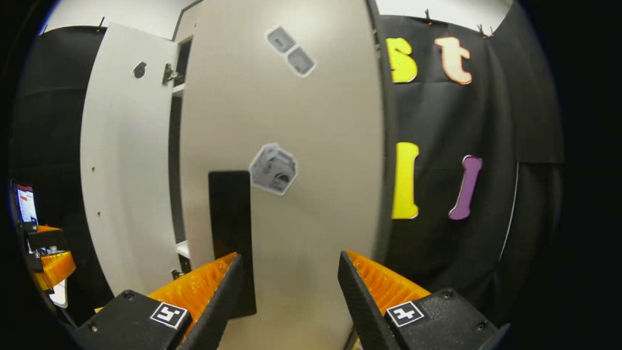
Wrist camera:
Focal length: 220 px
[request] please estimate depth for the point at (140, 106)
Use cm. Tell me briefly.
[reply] Relative to the camera, the point at (140, 106) sits at a depth of 33.3 cm.
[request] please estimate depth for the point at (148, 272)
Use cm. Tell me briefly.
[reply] Relative to the camera, the point at (148, 272) sits at a depth of 34.3 cm.
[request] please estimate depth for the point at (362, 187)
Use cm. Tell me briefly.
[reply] Relative to the camera, the point at (362, 187) sits at a depth of 30.4 cm.
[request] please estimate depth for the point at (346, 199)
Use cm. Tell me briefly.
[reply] Relative to the camera, the point at (346, 199) sits at a depth of 30.0 cm.
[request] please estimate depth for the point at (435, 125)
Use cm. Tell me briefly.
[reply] Relative to the camera, the point at (435, 125) sits at a depth of 72.0 cm.
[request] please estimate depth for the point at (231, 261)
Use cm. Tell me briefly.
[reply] Relative to the camera, the point at (231, 261) sits at a depth of 13.6 cm.
